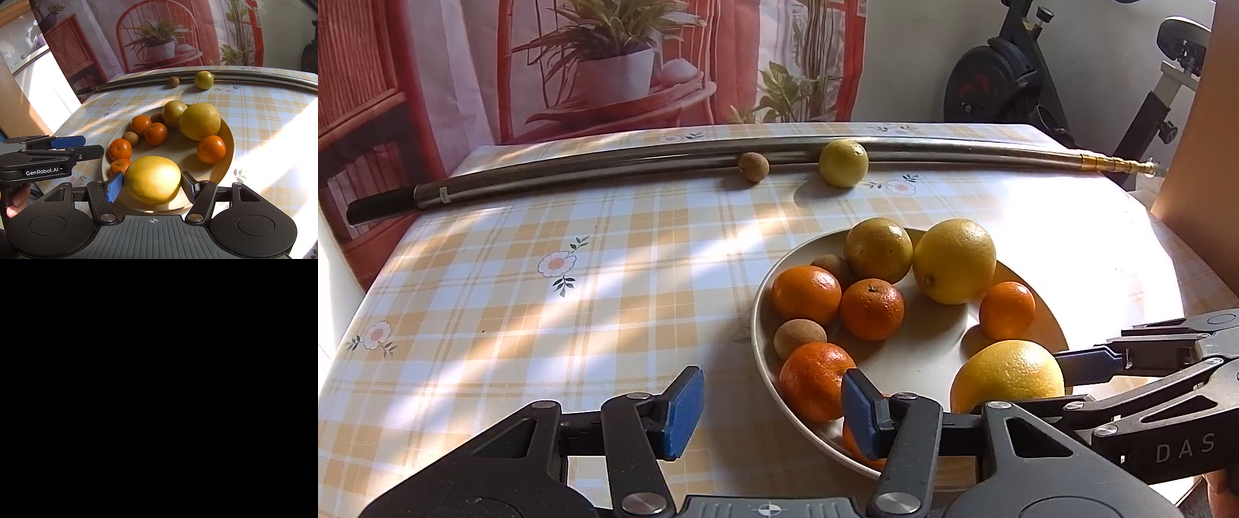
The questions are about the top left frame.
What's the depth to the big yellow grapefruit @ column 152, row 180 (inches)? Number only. 4.8
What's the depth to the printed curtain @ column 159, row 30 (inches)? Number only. 22.6
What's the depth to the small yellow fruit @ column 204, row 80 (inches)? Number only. 12.2
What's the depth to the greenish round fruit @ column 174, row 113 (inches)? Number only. 9.0
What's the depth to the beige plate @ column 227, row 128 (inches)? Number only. 7.5
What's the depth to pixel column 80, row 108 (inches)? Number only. 19.7
